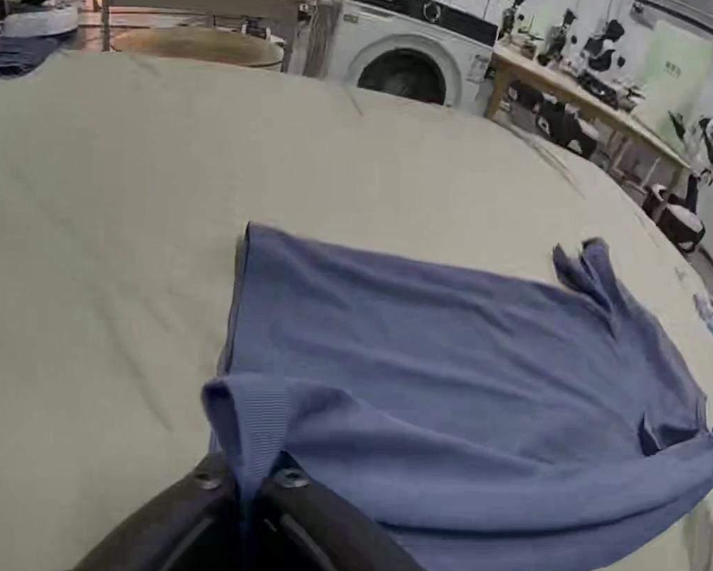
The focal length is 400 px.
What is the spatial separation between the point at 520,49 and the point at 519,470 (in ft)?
23.452

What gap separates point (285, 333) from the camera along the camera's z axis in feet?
0.979

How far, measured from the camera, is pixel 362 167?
56.3cm

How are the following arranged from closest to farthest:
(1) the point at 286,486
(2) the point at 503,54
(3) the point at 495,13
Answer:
(1) the point at 286,486 → (2) the point at 503,54 → (3) the point at 495,13

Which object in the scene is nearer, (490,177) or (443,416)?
(443,416)

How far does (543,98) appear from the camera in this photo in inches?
170.25

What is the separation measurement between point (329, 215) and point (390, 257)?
0.091 m

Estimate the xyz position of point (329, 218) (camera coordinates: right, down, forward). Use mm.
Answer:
(-29, -74, 438)

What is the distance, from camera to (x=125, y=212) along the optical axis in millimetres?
335

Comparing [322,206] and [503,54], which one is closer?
[322,206]

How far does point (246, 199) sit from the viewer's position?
41.3 cm

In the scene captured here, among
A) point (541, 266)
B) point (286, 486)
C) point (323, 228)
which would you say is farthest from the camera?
point (541, 266)

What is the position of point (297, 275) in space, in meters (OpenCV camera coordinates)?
(-0.050, -0.009, 0.338)

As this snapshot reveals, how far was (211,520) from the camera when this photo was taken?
0.074m

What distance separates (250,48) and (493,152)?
123.2 cm

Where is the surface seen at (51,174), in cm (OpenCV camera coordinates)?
(-32.5, -12.5, 33.4)

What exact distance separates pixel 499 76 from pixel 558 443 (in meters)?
1.492

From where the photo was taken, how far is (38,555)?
13.2cm

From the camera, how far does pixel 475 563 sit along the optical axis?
0.653 ft

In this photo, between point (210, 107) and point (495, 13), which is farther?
point (495, 13)

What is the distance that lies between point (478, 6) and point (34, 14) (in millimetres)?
7109

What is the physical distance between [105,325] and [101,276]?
52mm

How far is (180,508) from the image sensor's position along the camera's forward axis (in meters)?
0.074
